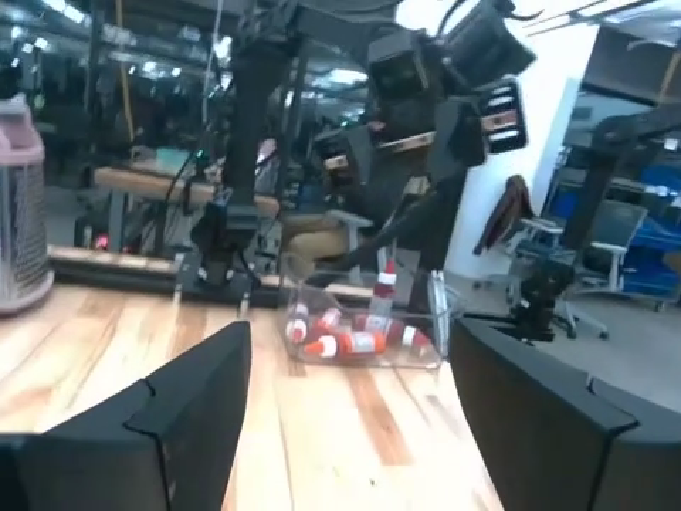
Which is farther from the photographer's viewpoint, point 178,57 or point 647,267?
point 647,267

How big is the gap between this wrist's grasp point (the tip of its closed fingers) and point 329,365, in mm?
524

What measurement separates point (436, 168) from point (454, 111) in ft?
0.17

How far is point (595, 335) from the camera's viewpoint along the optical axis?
4.02m

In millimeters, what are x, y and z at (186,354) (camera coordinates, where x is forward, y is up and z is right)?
(84, -18, -29)

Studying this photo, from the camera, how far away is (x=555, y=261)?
0.87 metres

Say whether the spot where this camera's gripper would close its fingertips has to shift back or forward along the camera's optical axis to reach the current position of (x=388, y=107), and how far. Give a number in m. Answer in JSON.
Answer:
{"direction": "forward", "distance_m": 0.301}

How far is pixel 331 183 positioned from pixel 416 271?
0.40 meters

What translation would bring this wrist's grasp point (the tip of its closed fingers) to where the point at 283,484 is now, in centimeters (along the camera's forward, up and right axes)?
(27.4, -17.4, -5.3)

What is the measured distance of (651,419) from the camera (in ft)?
0.21

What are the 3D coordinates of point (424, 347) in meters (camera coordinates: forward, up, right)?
(0.670, -0.132, 0.121)

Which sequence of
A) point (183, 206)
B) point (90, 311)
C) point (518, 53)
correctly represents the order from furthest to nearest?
point (183, 206) > point (90, 311) > point (518, 53)

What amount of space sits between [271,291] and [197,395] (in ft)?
2.40

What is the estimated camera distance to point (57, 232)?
137.58 inches

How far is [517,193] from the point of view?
187.23 inches

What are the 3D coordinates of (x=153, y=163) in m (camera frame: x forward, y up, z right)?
(2.308, 0.469, -0.959)

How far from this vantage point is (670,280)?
5.22 metres

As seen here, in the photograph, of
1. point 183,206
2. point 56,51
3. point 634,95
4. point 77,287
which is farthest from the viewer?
point 634,95

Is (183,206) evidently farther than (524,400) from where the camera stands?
Yes

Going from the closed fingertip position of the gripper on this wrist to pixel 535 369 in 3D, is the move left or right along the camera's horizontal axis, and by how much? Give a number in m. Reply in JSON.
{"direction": "right", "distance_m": 0.029}

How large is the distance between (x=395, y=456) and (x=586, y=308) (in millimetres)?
5033

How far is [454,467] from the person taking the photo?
0.46 metres

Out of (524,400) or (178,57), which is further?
(178,57)

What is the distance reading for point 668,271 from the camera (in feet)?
17.13

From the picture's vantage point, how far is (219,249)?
28.74 inches

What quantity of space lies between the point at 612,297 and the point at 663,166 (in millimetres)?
1540

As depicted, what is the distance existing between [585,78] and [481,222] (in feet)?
5.81
